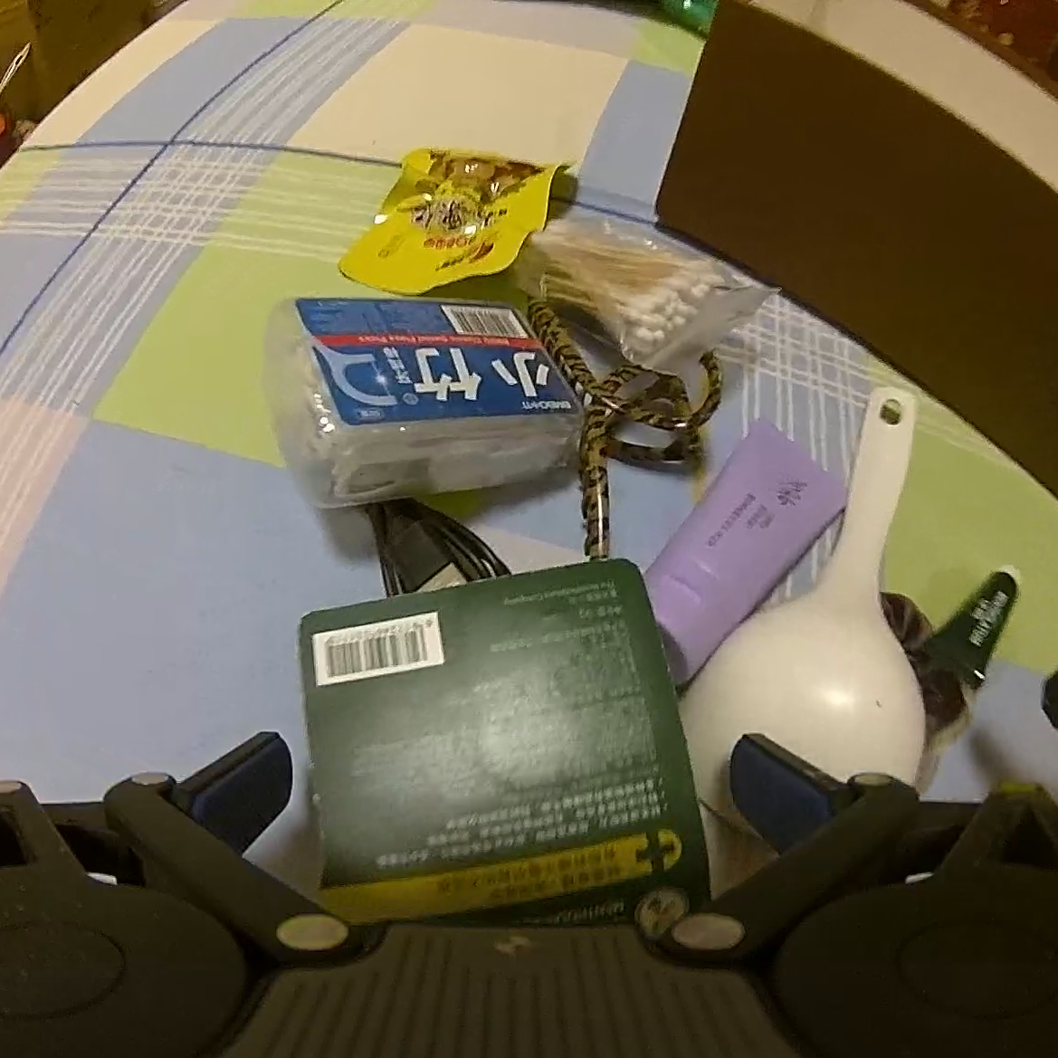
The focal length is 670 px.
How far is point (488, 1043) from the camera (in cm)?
4.6
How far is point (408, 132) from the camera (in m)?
0.27
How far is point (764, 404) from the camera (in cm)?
23.1
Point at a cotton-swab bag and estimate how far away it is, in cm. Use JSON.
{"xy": [642, 290], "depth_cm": 21.6}
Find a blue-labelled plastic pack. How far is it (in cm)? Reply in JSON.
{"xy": [426, 407], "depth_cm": 16.8}
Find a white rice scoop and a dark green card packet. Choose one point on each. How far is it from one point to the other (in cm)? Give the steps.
White rice scoop: at (824, 670), depth ≈ 16.2 cm
Dark green card packet: at (498, 734), depth ≈ 15.8 cm
Gap in the image plane ≈ 8.6 cm
Depth gap = 16.2 - 15.8 = 0.4 cm
Straight-line distance = sqrt(gap in the image plane^2 + depth gap^2) = sqrt(8.6^2 + 0.4^2) = 8.6 cm
